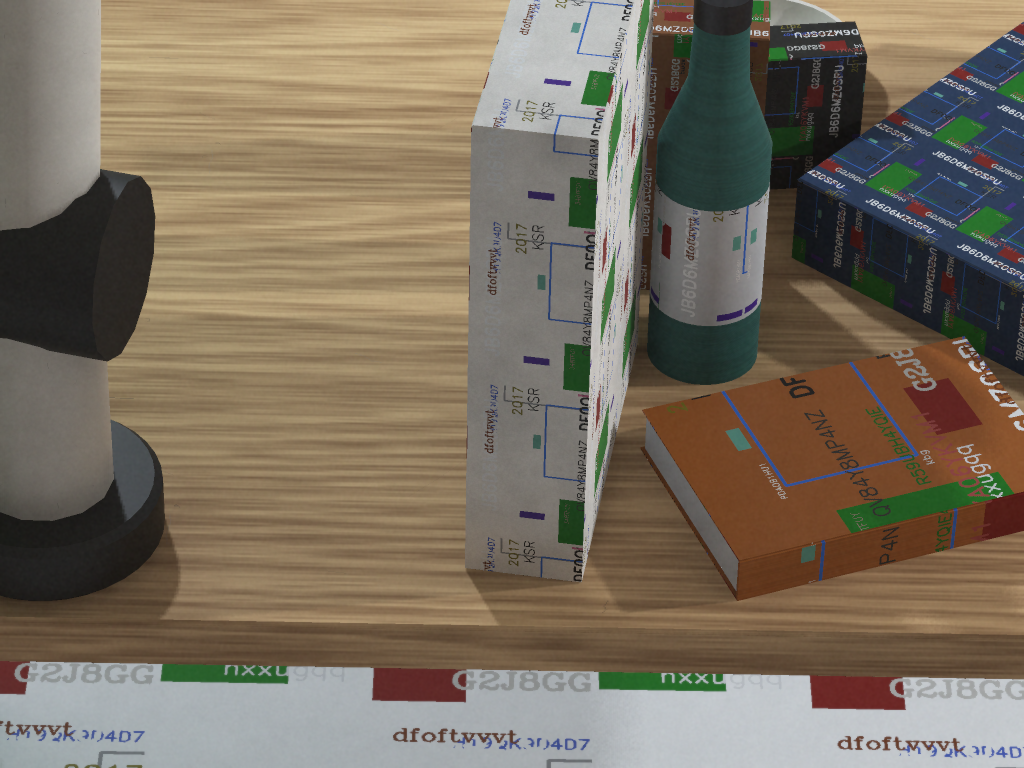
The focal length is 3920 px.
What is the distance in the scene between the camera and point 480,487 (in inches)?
76.70

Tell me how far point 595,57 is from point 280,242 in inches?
15.16

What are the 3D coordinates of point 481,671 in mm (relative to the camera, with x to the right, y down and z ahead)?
(-23, 219, 2991)

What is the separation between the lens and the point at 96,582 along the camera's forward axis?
6.416ft

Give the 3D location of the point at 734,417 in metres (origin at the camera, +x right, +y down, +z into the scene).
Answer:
(0.116, 0.017, 2.041)

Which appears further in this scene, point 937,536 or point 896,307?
point 896,307

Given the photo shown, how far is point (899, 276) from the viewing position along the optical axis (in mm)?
2142

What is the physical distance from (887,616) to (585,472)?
0.171m

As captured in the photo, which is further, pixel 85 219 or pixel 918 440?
pixel 918 440

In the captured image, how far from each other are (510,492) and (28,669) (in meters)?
1.111

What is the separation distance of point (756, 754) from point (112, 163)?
88.4 cm

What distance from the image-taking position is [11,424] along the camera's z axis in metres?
1.916

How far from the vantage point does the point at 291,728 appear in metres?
2.938

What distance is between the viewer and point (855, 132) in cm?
222.7

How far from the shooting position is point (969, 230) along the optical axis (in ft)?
6.970

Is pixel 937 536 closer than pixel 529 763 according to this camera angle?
Yes

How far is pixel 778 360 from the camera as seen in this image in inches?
83.54
